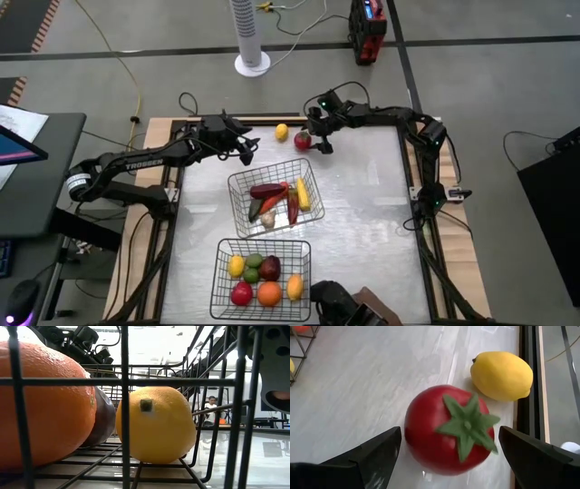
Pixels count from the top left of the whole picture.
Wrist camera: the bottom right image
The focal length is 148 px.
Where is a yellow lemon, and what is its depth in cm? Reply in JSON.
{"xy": [500, 374], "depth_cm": 14.9}
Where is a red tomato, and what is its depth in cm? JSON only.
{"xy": [448, 430], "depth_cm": 9.4}
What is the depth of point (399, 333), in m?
0.197
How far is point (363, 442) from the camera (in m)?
0.137
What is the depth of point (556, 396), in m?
1.410
